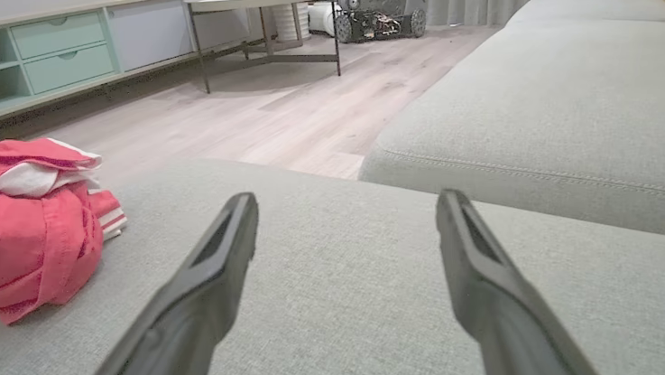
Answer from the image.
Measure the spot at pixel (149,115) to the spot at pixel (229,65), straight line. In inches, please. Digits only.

37.2

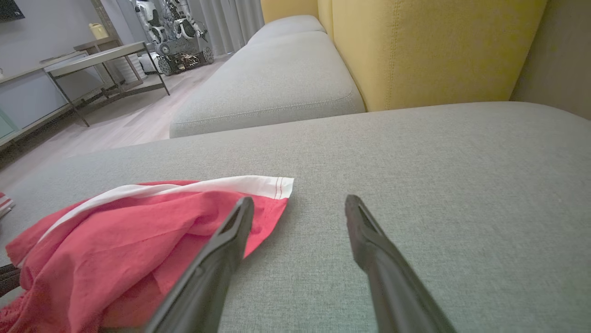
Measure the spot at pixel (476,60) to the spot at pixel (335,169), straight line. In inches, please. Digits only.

16.6

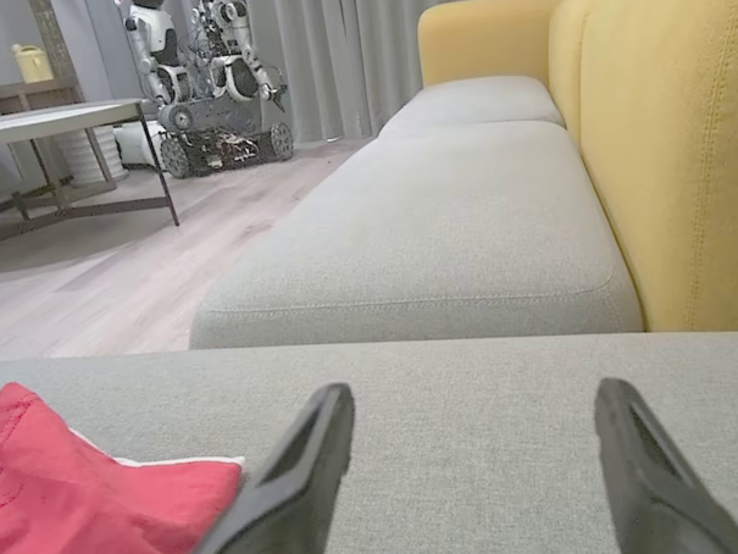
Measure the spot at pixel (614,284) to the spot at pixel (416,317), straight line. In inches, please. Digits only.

9.4

